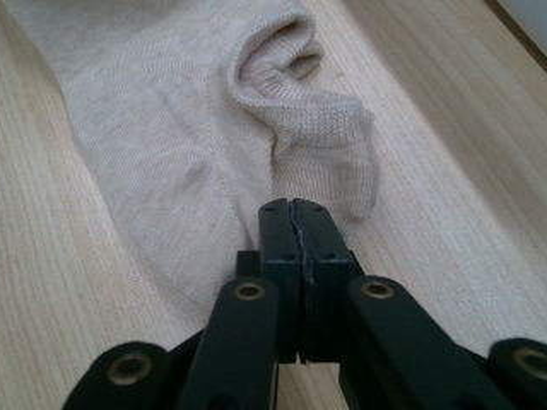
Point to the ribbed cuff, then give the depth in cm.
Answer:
(298,94), 10.8 cm

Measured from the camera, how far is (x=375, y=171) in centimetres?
10.9

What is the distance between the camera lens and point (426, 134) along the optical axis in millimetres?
124

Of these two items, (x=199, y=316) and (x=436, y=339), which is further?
(x=199, y=316)

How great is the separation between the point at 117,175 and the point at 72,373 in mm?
62

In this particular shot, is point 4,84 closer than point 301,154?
No

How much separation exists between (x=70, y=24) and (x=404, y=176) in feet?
0.443

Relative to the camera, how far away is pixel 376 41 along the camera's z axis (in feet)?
0.440

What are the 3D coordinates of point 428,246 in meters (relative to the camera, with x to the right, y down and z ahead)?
(0.047, 0.013, 0.114)

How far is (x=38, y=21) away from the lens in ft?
0.457

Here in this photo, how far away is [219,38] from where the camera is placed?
0.443ft

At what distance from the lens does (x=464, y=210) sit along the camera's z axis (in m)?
0.117

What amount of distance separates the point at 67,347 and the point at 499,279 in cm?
12.9

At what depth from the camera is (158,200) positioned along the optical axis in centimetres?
11.9

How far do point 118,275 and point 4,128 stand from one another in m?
0.070

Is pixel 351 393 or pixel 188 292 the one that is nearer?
pixel 351 393

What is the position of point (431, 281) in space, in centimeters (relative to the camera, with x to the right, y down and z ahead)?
(4.7, 2.3, 11.2)

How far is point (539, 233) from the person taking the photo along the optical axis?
0.115m
